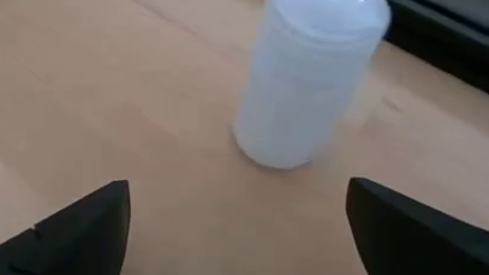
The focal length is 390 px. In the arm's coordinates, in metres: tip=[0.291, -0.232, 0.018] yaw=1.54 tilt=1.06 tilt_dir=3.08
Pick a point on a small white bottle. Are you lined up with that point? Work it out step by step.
Small white bottle: at (310, 65)
Spot straight below the gripper: (231, 227)
Error right in the image: about 0.015 m
Error up in the image: about 0.020 m
Image right, in the arm's axes = (cos(yaw), sin(yaw)) = (cos(1.54), sin(1.54)) = (0.031, 1.000)
Image up, in the arm's axes = (-sin(yaw), cos(yaw)) = (-1.000, 0.031)
Move = error right * image right + error up * image up = 0.015 * (0.031, 1.000) + 0.020 * (-1.000, 0.031) = (-0.020, 0.016) m
Goal = tip + move = (0.291, -0.232) + (-0.020, 0.016) = (0.271, -0.216) m
Distance to move = sqrt((-0.020)^2 + 0.016^2) = 0.026 m
Lined up (within 0.02 m)? 0.026 >= 0.02, so no
